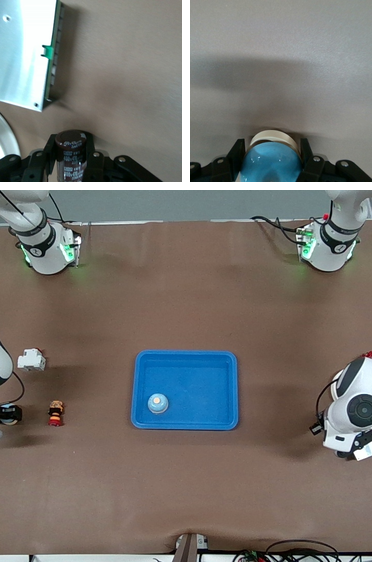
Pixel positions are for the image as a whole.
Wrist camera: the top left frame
How far off is the flat metal plate at (4, 49) from whoever took this picture? (in cm) Answer in a sentence.
It's about 11.2 centimetres away.
Distance of the capacitor at (70, 157) from the lens? (in cm) Answer in a sentence.
It's 12.6 centimetres away.
Is the point at (76, 7) further away from the camera than the point at (7, 152)? Yes or no?
no
Need the closer of the point at (7, 19) and the point at (76, 131) to the camera. Answer in a sentence.
The point at (7, 19) is closer.
